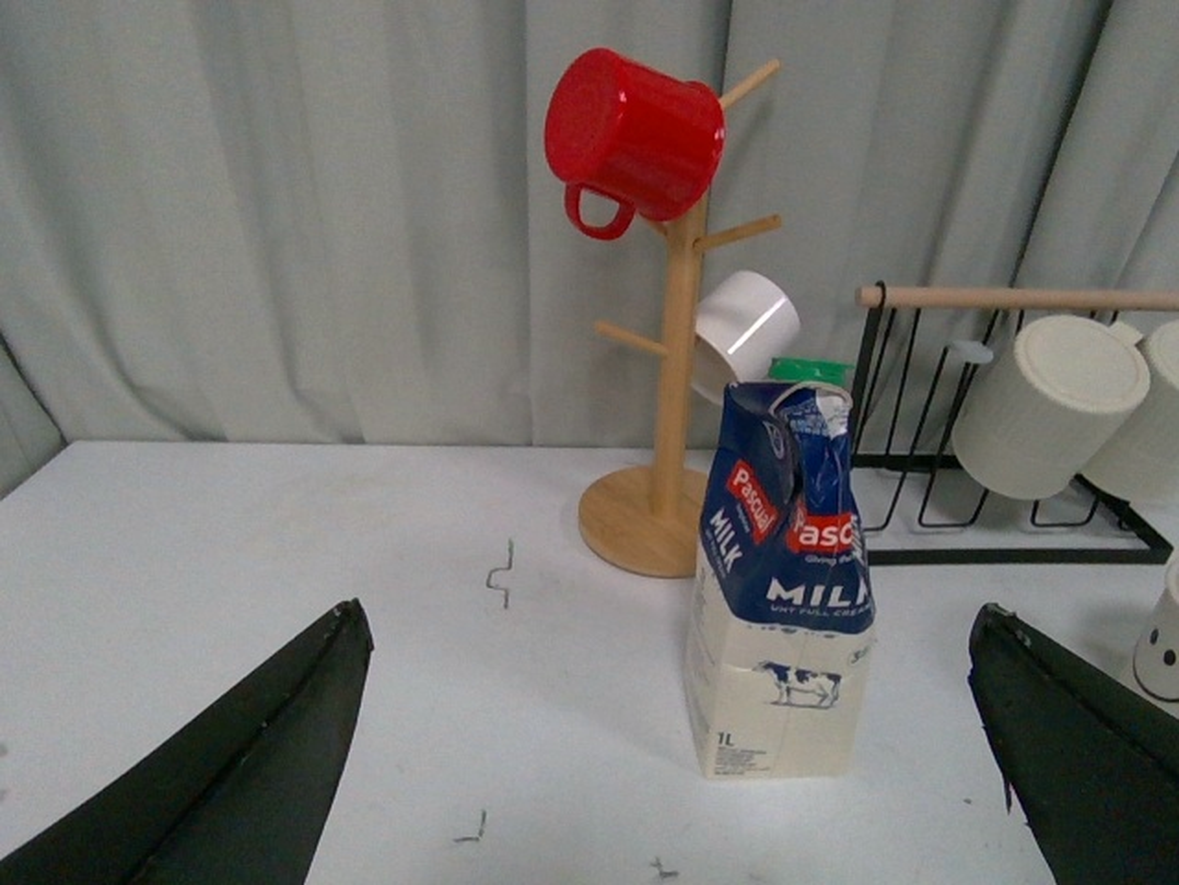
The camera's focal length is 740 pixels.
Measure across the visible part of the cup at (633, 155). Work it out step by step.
Actual span ≈ 9.1 cm
Edge pixels: (545, 123), (710, 183)
Span in pixels = √((710 − 545)² + (183 − 123)²) = 176 px
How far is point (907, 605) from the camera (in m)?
0.479
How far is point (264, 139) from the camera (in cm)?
47.5
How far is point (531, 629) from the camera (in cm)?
45.3
